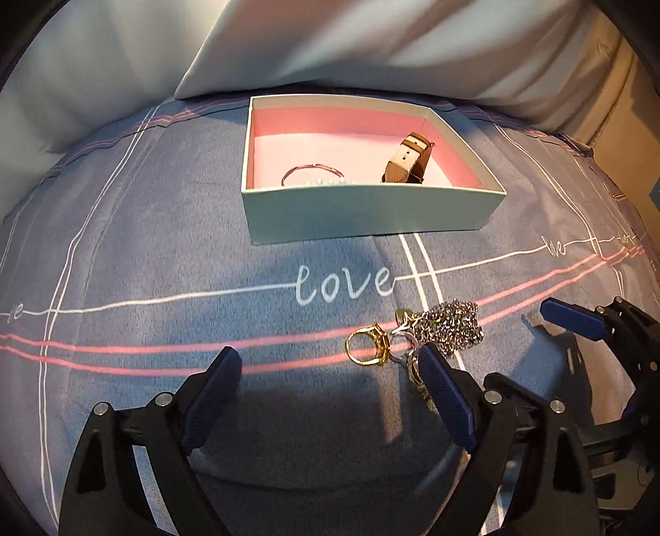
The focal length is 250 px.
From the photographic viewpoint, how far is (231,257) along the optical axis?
15.4 cm

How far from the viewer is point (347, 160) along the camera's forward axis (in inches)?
8.80

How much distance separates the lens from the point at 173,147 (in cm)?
22.7

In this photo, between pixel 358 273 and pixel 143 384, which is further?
pixel 358 273

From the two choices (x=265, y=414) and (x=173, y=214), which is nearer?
(x=265, y=414)

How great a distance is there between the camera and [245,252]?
15.7 cm

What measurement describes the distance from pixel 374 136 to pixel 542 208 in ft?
0.74

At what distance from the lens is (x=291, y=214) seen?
0.475ft

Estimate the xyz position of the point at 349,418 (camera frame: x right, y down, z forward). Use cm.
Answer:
(1.0, 7.1, 11.3)

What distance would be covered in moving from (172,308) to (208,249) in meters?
0.05

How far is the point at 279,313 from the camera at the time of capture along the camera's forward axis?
139 mm

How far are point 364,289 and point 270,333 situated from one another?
0.205ft

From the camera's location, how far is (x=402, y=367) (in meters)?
0.13

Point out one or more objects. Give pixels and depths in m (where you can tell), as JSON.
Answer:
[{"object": "brown-strapped watch", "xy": [408, 161], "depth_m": 0.161}, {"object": "gold ring", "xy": [367, 349]}, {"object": "pink-lined cardboard box", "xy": [371, 215], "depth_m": 0.160}, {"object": "blue bedsheet", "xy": [144, 248], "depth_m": 0.153}]

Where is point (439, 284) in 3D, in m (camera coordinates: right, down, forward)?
(0.076, 0.005, 0.166)

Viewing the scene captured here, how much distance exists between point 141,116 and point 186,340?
0.42m

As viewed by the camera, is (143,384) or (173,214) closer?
(143,384)

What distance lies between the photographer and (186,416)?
0.06 metres
